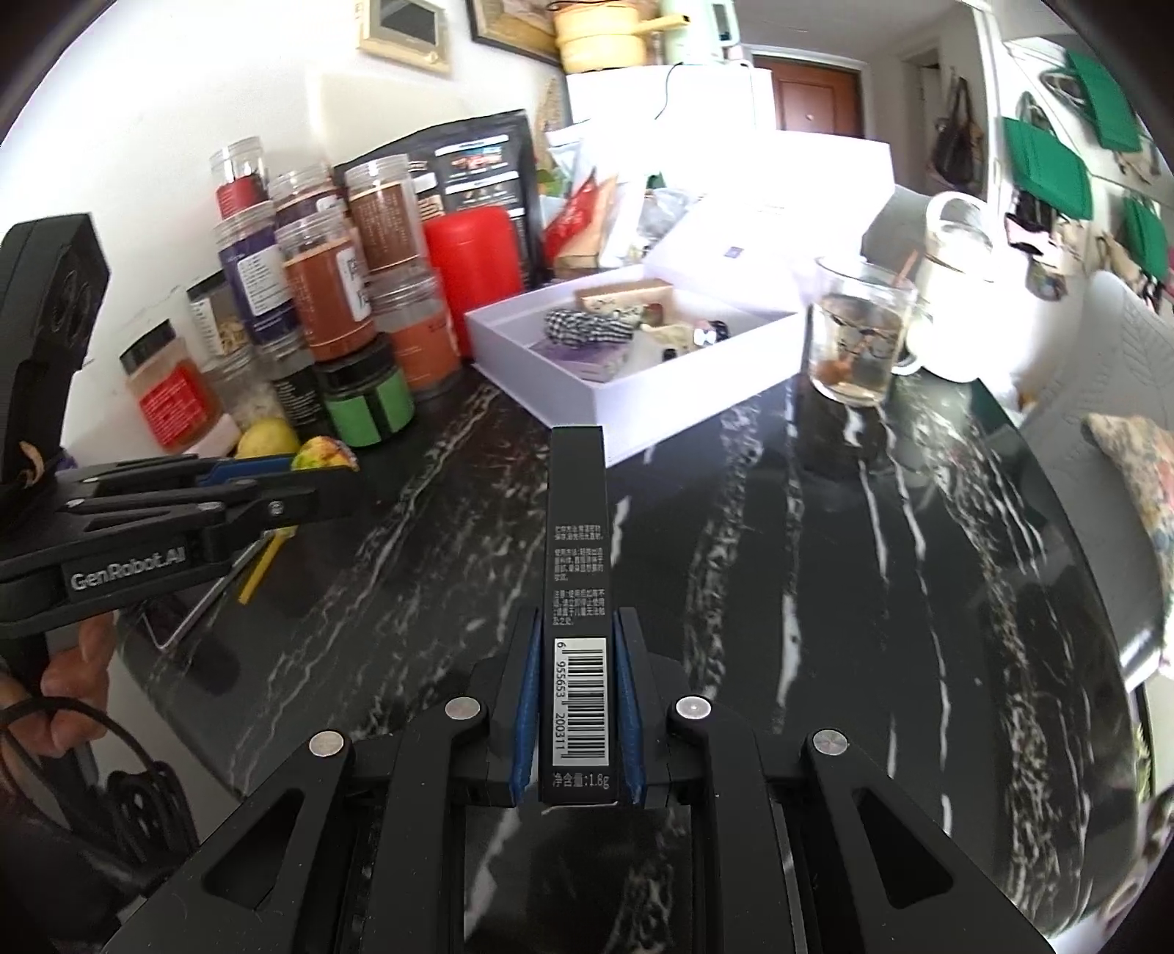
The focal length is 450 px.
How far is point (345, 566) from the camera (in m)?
0.254
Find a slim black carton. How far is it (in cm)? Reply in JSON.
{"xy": [578, 543], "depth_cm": 12.5}
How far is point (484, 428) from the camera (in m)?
0.348
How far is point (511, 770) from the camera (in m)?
0.066
